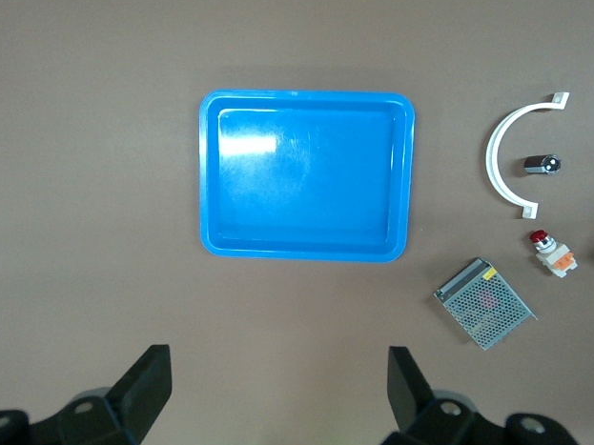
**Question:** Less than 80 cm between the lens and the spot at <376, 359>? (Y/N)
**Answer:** Y

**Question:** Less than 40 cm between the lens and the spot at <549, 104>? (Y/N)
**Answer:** N

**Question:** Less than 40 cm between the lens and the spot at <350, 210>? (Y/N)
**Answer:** N

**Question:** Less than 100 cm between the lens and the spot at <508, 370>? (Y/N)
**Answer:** Y

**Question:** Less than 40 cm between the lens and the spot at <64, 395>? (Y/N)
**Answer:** N

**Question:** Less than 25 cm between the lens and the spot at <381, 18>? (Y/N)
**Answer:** N

